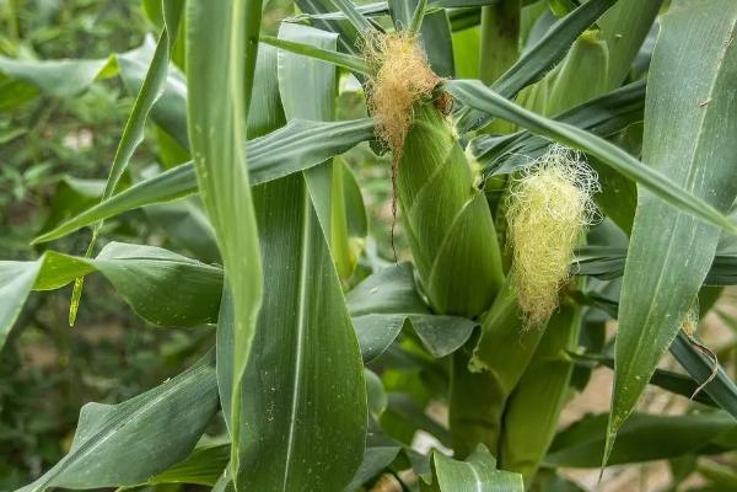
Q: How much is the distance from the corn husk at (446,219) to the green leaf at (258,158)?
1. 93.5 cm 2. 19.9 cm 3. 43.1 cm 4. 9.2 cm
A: 2.
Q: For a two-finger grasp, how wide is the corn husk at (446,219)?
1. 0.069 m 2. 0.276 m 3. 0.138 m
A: 1.
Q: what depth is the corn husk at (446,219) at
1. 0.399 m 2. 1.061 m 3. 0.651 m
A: 2.
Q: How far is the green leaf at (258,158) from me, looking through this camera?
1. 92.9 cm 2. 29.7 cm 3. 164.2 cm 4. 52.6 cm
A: 1.
